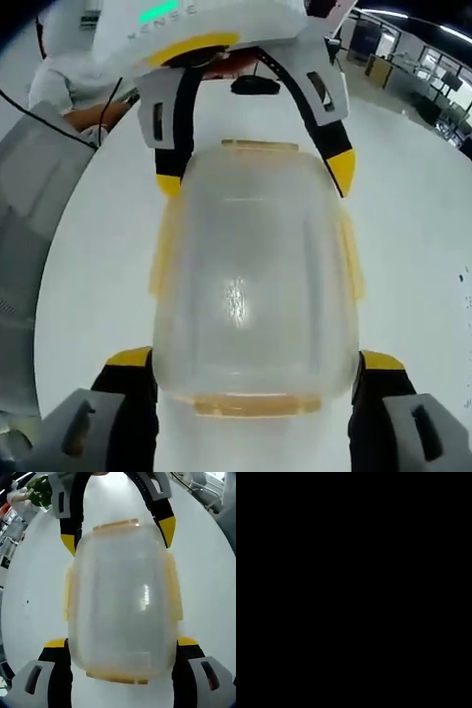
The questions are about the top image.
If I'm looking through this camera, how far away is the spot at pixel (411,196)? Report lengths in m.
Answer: 0.229 m
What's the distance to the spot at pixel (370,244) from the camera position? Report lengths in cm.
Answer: 19.1 cm
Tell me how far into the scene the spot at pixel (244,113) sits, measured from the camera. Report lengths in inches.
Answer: 12.3 in
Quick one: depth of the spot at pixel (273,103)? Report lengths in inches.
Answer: 13.2 in
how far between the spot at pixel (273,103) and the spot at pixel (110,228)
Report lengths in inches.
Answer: 13.7 in
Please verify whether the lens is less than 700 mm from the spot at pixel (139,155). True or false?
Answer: true
